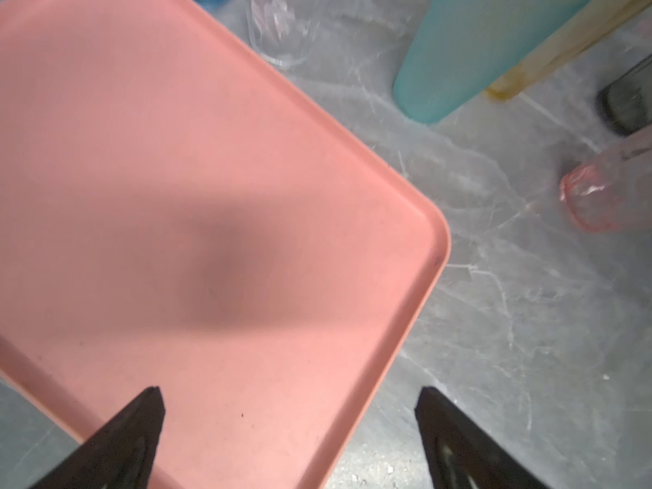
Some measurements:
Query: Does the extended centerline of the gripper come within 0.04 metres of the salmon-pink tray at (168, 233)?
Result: No
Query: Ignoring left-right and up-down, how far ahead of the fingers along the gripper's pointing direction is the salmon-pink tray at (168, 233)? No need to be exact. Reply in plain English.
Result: In the pointing direction, the distance still to close between the jaws and the salmon-pink tray at (168, 233) is 12 centimetres.
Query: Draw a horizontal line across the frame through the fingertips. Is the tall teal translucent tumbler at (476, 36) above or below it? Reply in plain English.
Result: The tall teal translucent tumbler at (476, 36) appears above the fingertips in the frame.
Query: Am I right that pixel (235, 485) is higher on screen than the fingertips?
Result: No.
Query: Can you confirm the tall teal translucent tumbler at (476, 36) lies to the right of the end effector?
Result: Yes
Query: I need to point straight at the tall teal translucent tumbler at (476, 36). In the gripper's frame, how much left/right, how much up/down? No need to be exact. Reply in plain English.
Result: Aligning the claw with the tall teal translucent tumbler at (476, 36) in the gripper's own frame takes 12 centimetres right and 12 centimetres up.
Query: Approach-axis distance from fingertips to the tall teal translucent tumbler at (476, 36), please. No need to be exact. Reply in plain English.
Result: The forward distance from the fingertips along the gripper's axis to the tall teal translucent tumbler at (476, 36) is 15 centimetres.
